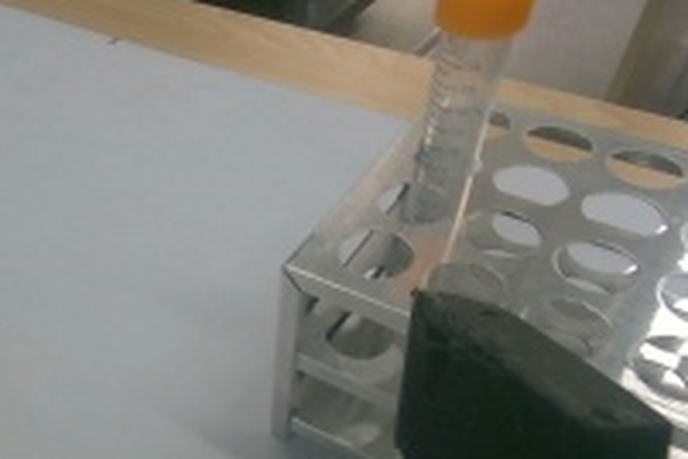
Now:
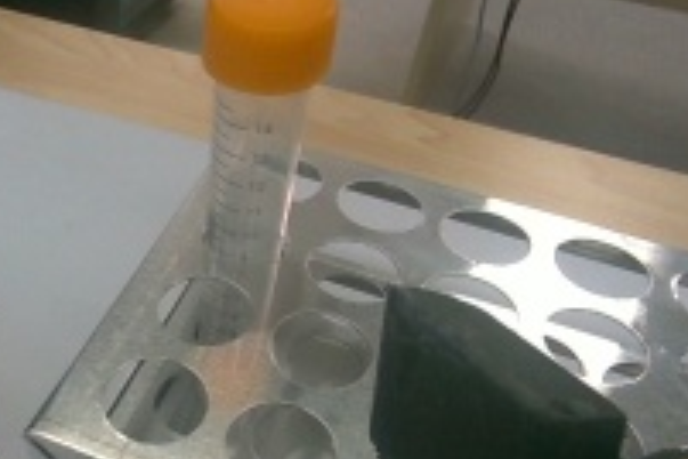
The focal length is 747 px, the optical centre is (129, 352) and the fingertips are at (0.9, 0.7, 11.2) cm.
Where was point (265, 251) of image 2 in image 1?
[461, 169]
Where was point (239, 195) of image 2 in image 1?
[448, 119]
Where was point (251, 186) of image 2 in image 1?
[459, 112]
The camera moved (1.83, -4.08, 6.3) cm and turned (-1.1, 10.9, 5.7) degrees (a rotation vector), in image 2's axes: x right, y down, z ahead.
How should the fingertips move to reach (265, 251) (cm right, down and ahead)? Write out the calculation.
Same point in image 1: (461, 169)
Lens distortion: small
Corrected for the turn = (461, 169) rotated by (1.1, -10.9, -5.7) degrees = (285, 142)
Disparity in y = 142 - 251 = -109 px
Pixels from centre = 142 - 352 = -210 px
Depth = (focal length * move down - pixels from centre * move ahead) / disparity = (747 * (-4.08) - (-210) * 6.3) / (-109) = (-3047.76 - (-1323)) / (-109) = -1724.76 / (-109) = 15.8 cm
Right of the camera = (x - centre x) * depth / focal length = (265 - 129) * 15.8 / 747 = 2.9 cm
Down from the camera = (y - centre y) * depth / focal length = (251 - 352) * 15.8 / 747 = -2.1 cm
Offset = (right, down, depth) - fingertips = (2.9, -2.1, 15.8) - (0.9, 0.7, 11.2) = (2.0, -2.8, 4.6) cm
Would closing now pinch that exact spot? no
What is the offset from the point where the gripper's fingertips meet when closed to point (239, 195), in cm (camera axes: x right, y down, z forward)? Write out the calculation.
Same point in image 1: (448, 119)
Lens distortion: small
Corrected for the turn = (448, 119) rotated by (1.1, -10.9, -5.7) degrees = (269, 95)
Disparity in y = 95 - 195 = -100 px
Pixels from centre = 95 - 352 = -257 px
Depth = (focal length * move down - pixels from centre * move ahead) / disparity = (747 * (-4.08) - (-257) * 6.3) / (-100) = (-3047.76 - (-1619.1)) / (-100) = -1428.66 / (-100) = 14.3 cm
Right of the camera = (x - centre x) * depth / focal length = (239 - 129) * 14.3 / 747 = 2.1 cm
Down from the camera = (y - centre y) * depth / focal length = (195 - 352) * 14.3 / 747 = -3.0 cm
Offset = (right, down, depth) - fingertips = (2.1, -3.0, 14.3) - (0.9, 0.7, 11.2) = (1.2, -3.7, 3.1) cm
Would closing now pinch that exact spot? no
